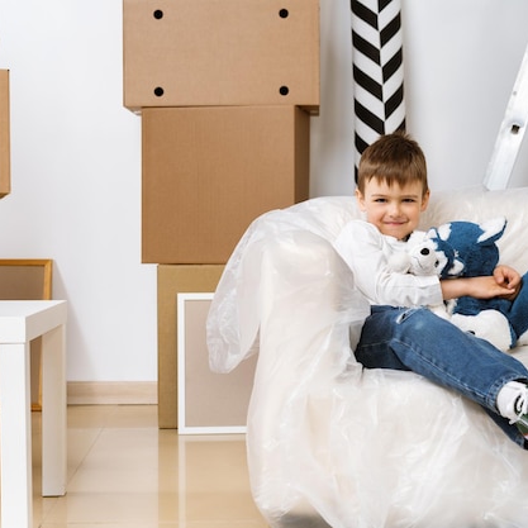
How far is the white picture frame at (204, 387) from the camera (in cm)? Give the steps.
Edge pixels: (211, 293), (211, 435)
Actual size ≈ 38.9 cm
Apparent size = 435 - 293 = 142 px
Focal length ≈ 940 px
Distance = focal length × actual size / apparent size = 940 × 38.9 / 142 = 257.5 cm
